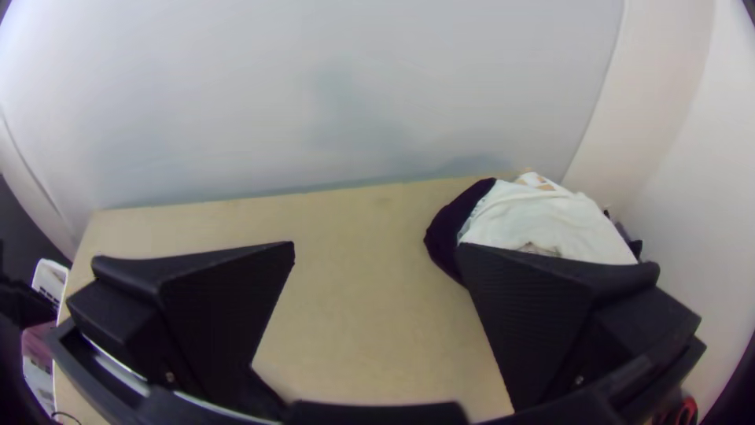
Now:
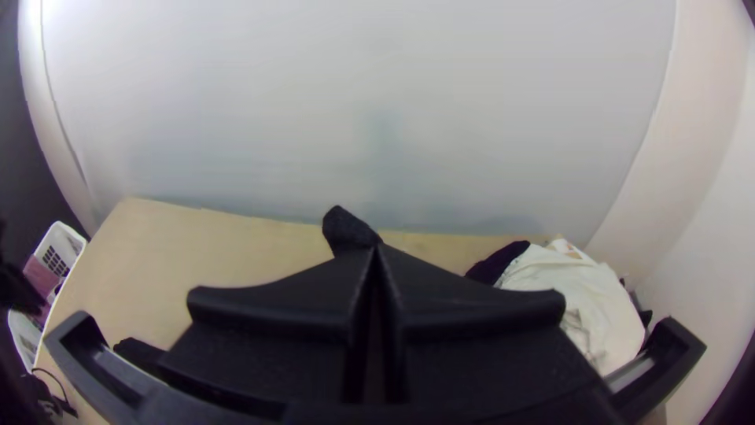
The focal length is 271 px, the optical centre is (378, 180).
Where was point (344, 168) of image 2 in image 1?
[287, 131]
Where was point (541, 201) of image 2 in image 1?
[505, 136]
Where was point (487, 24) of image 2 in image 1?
out of view
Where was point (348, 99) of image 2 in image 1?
[278, 60]
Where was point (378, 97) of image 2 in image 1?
[308, 52]
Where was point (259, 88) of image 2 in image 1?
[190, 69]
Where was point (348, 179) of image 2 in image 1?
[294, 143]
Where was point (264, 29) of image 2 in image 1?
[184, 10]
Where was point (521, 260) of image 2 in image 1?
[488, 199]
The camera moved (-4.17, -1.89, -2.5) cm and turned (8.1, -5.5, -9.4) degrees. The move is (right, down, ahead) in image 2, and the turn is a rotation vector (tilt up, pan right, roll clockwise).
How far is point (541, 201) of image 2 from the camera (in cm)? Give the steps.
Same point in image 1: (505, 136)
Lens distortion: too large to triangulate
Estimated depth ≈ 56.3 cm
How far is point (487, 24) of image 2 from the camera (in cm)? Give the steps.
Same point in image 1: out of view, so can't triangulate
Estimated depth ≈ 34.9 cm
